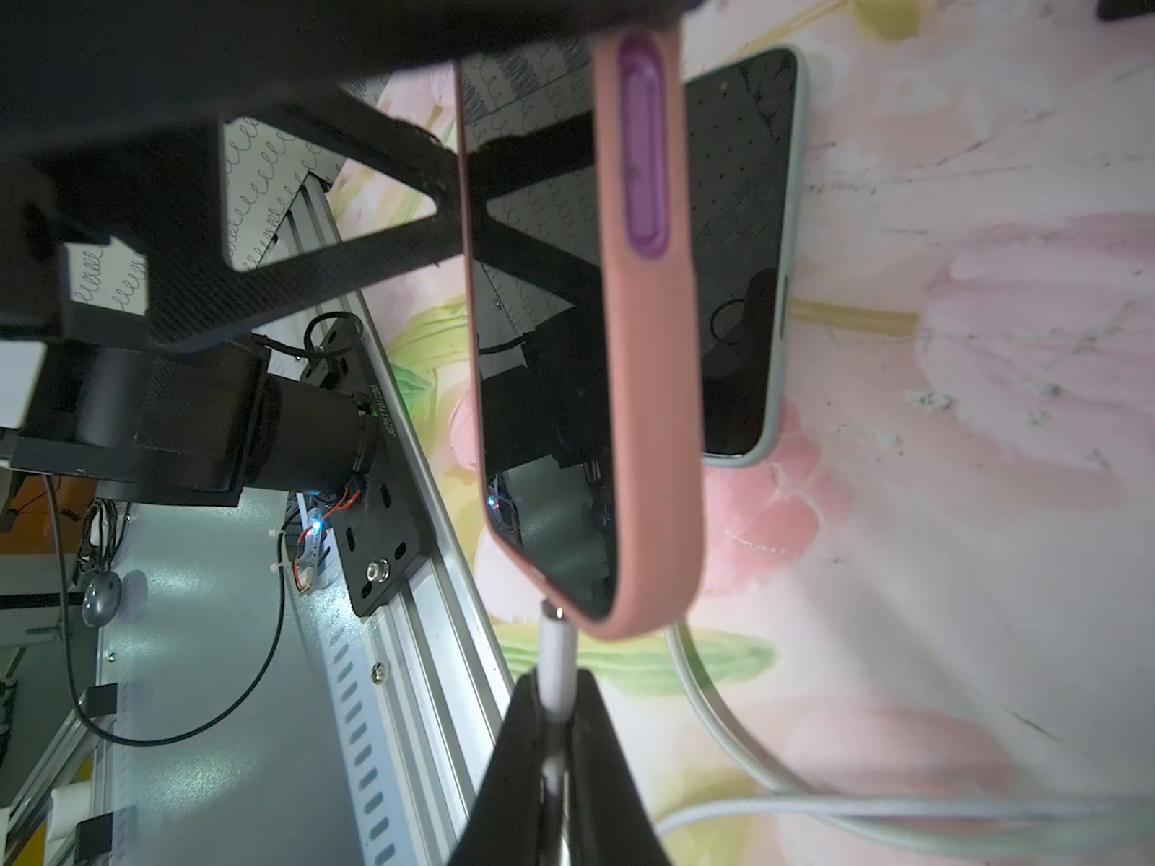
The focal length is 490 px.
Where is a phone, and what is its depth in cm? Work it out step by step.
Position in the image: (746, 103)
Opposite edges: (745, 59), (763, 458)
Size in pixels = √((763 − 745)² + (458 − 59)²) = 399 px
True size ≈ 15.0 cm
Depth = focal length × true size ÷ size in pixels = 490 × 15.0 ÷ 399 = 18.4 cm
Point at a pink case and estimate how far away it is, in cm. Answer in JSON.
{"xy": [645, 245], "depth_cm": 4.7}
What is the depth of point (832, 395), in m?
0.161
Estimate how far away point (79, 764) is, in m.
0.537
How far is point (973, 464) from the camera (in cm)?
13.6
